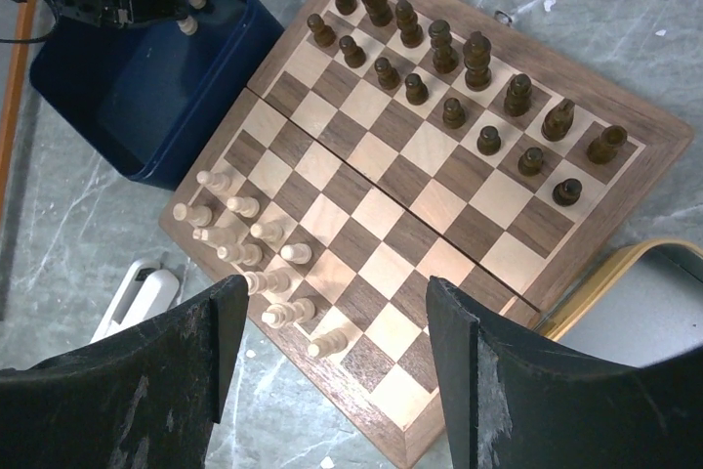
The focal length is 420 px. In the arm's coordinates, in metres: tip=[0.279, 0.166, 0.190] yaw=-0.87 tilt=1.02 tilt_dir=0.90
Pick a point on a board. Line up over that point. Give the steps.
Board: at (380, 251)
Spot straight below the gripper: (415, 285)
Offset right in the picture ≈ -0.025 m
Offset up in the picture ≈ 0.024 m
Picture right, in the arm's axes = (cos(yaw), sin(yaw)) = (cos(-0.87), sin(-0.87)) = (0.645, -0.764)
Picture up, in the arm's axes = (-sin(yaw), cos(yaw)) = (0.764, 0.645)
Move = offset right × picture right + offset up × picture up = -0.025 × (0.645, -0.764) + 0.024 × (0.764, 0.645) = (0.002, 0.035) m
New position = tip + move = (0.279, 0.166) + (0.002, 0.035) = (0.281, 0.201) m
Distance to move = √(0.002² + 0.035²) = 0.035 m
Lined up before moving (within 0.02 m)? 0.035 ≥ 0.02, so no
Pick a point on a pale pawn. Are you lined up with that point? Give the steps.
Pale pawn: at (285, 313)
Spot straight below the gripper: (415, 285)
Offset right in the picture ≈ -0.079 m
Offset up in the picture ≈ -0.019 m
Picture right, in the arm's axes = (cos(yaw), sin(yaw)) = (cos(-0.87), sin(-0.87)) = (0.645, -0.764)
Picture up, in the arm's axes = (-sin(yaw), cos(yaw)) = (0.764, 0.645)
Move = offset right × picture right + offset up × picture up = -0.079 × (0.645, -0.764) + (-0.019) × (0.764, 0.645) = (-0.065, 0.048) m
New position = tip + move = (0.279, 0.166) + (-0.065, 0.048) = (0.214, 0.214) m
Distance to move = √((-0.065)² + 0.048²) = 0.081 m
Lined up (within 0.02 m)? 0.081 ≥ 0.02, so no
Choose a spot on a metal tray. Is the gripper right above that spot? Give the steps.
Metal tray: at (662, 302)
Spot straight below the gripper: (415, 285)
Offset right in the picture ≈ 0.155 m
Offset up in the picture ≈ -0.012 m
Picture right, in the arm's axes = (cos(yaw), sin(yaw)) = (cos(-0.87), sin(-0.87)) = (0.645, -0.764)
Picture up, in the arm's axes = (-sin(yaw), cos(yaw)) = (0.764, 0.645)
Move = offset right × picture right + offset up × picture up = 0.155 × (0.645, -0.764) + (-0.012) × (0.764, 0.645) = (0.091, -0.126) m
New position = tip + move = (0.279, 0.166) + (0.091, -0.126) = (0.370, 0.040) m
Distance to move = √(0.091² + (-0.126)²) = 0.155 m
Lined up (within 0.02 m)? 0.155 ≥ 0.02, so no
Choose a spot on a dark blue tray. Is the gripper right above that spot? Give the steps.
Dark blue tray: at (142, 85)
Spot straight below the gripper: (415, 285)
Offset right in the picture ≈ -0.277 m
Offset up in the picture ≈ 0.199 m
Picture right, in the arm's axes = (cos(yaw), sin(yaw)) = (cos(-0.87), sin(-0.87)) = (0.645, -0.764)
Picture up, in the arm's axes = (-sin(yaw), cos(yaw)) = (0.764, 0.645)
Move = offset right × picture right + offset up × picture up = -0.277 × (0.645, -0.764) + 0.199 × (0.764, 0.645) = (-0.027, 0.340) m
New position = tip + move = (0.279, 0.166) + (-0.027, 0.340) = (0.252, 0.506) m
Distance to move = √((-0.027)² + 0.340²) = 0.341 m
Lined up (within 0.02 m)? 0.341 ≥ 0.02, so no
